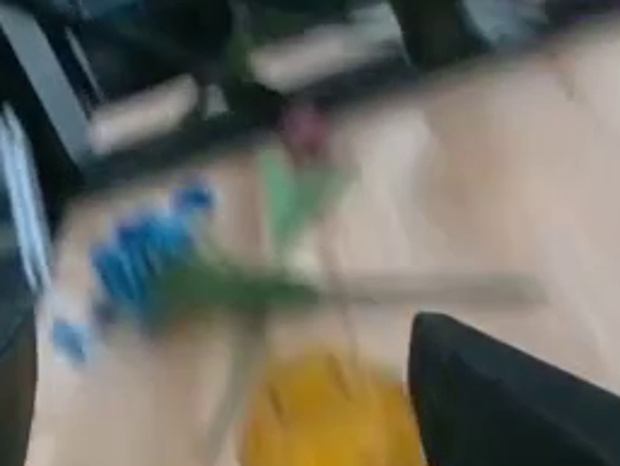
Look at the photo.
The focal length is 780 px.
Prompt: Depth estimate for the surface at (196, 264), please. Report lengths in inches.
Response: about 20.4 inches

Prompt: What's the camera's distance to the surface at (206, 264) in inches?
Response: about 20.4 inches

Prompt: Depth to the surface at (10, 37), please. Report lengths in inches.
Response: about 24.4 inches

Prompt: Tell me the distance between the surface at (170, 138) and the surface at (73, 158). Report lengths in inches.
Response: about 3.8 inches

Prompt: Could you estimate how far the surface at (170, 138) is from the camera in inches?
Response: about 28.4 inches

